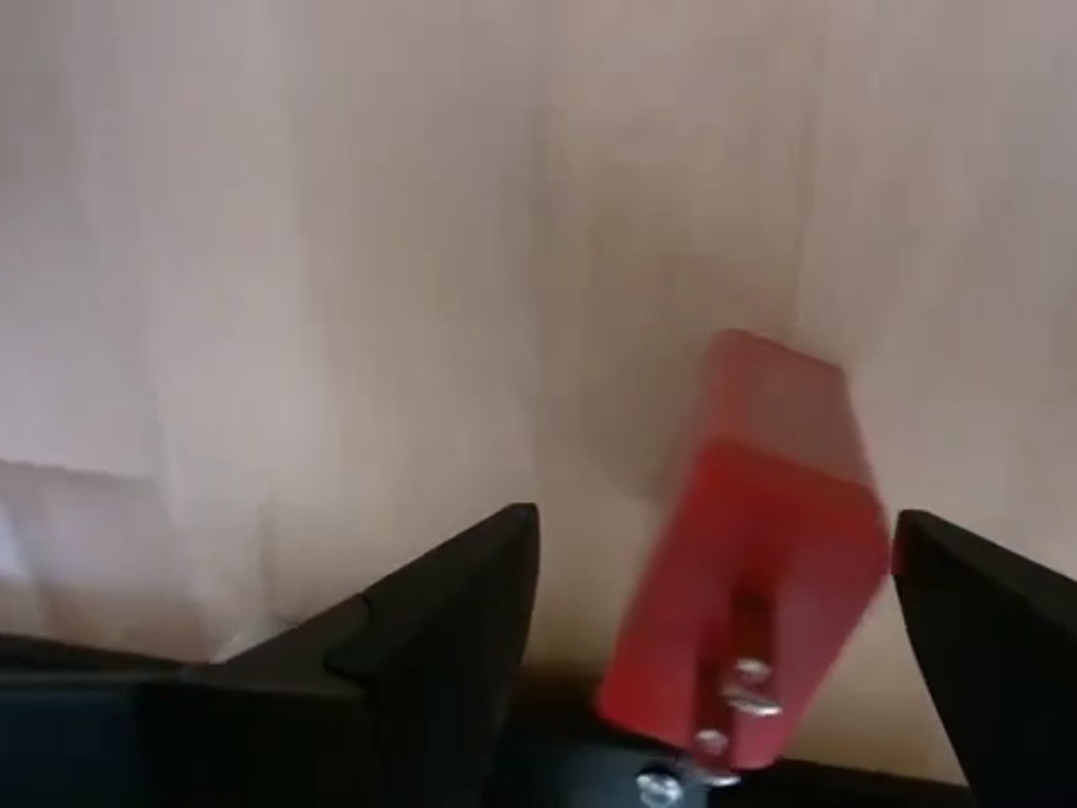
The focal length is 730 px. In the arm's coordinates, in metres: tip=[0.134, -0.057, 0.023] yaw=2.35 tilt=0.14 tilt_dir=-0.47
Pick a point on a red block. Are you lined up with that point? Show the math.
Red block: pixel (750, 551)
Going straight down, the gripper lands at: (713, 538)
Error right in the image ~ 0.005 m
Error up in the image ~ 0.008 m
Image right, in the arm's axes = (cos(yaw), sin(yaw)) = (cos(2.35), sin(2.35)) = (-0.703, 0.711)
Image up, in the arm's axes = (-sin(yaw), cos(yaw)) = (-0.711, -0.703)
Move = error right * image right + error up * image up = 0.005 * (-0.703, 0.711) + 0.008 * (-0.711, -0.703) = (-0.009, -0.002) m
Target = tip + move = (0.134, -0.057) + (-0.009, -0.002) = (0.125, -0.059) m
Distance to move = sqrt((-0.009)**2 + (-0.002)**2) = 0.009 m
Lined up (within 0.02 m)? 0.009 < 0.02, so yes
